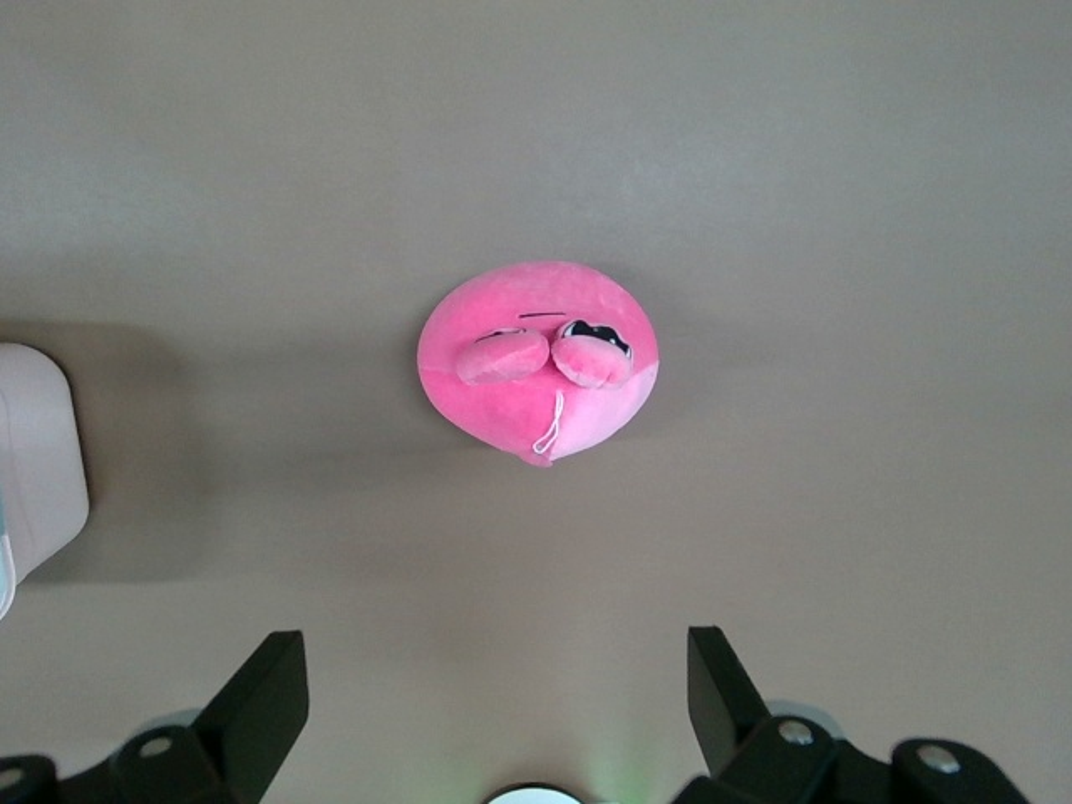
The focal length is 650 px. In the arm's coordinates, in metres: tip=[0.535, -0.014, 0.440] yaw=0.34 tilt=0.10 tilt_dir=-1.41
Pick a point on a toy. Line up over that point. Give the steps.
Toy: pixel (536, 374)
Going straight down, the gripper lands at: (527, 399)
Gap right in the picture: about 0.007 m
Gap up in the picture: about 0.019 m
Picture right, in the arm's axes = (cos(yaw), sin(yaw)) = (cos(0.34), sin(0.34)) = (0.943, 0.333)
Picture up, in the arm's axes = (-sin(yaw), cos(yaw)) = (-0.333, 0.943)
Move = gap right * picture right + gap up * picture up = 0.007 * (0.943, 0.333) + 0.019 * (-0.333, 0.943) = (0.000, 0.020) m
Goal = tip + move = (0.535, -0.014) + (0.000, 0.020) = (0.535, 0.006) m
Length of the move = sqrt(0.000^2 + 0.020^2) = 0.02000 m
Lined up already (within 0.02 m)? 0.02000 >= 0.02, so no
